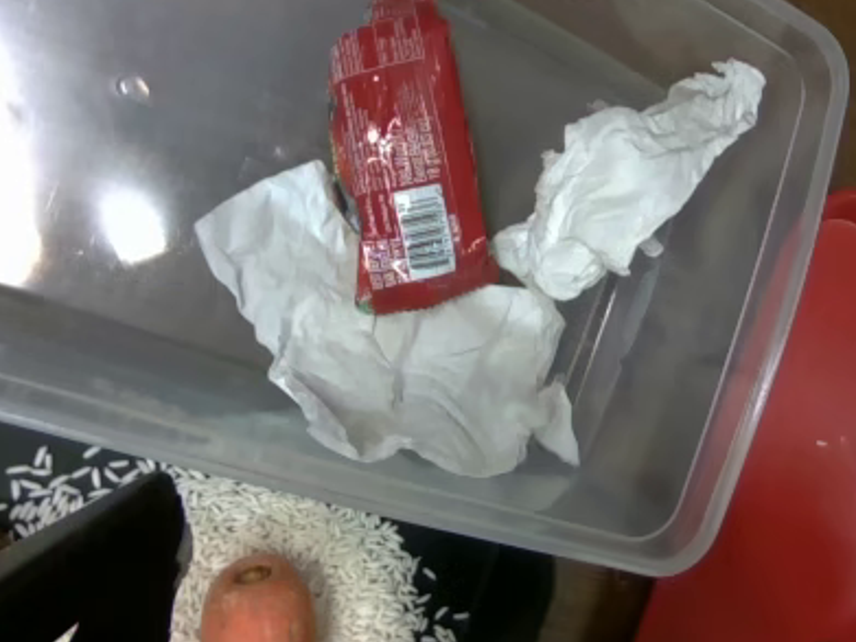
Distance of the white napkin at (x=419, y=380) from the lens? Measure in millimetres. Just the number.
260

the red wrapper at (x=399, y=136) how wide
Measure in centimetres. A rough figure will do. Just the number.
5

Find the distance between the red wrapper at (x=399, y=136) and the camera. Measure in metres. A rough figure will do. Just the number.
0.25

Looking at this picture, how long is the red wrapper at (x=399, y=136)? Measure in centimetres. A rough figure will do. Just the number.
11

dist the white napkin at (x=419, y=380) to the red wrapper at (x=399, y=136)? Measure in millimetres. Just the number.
88

